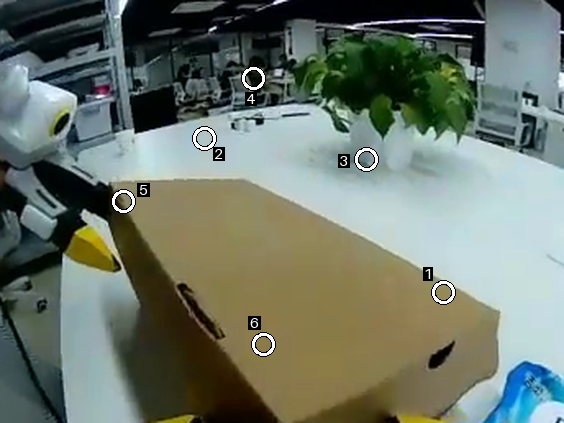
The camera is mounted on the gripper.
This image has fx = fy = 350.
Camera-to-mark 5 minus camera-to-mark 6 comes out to 5.6 inches.
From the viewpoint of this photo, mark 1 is 6.6 inches away.
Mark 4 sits 218.9 inches from the camera.
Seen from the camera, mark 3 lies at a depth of 28.5 inches.
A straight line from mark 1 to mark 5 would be 9.1 inches long.
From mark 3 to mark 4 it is 210.2 inches.
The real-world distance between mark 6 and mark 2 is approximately 44.1 inches.
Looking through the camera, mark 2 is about 45.5 inches away.
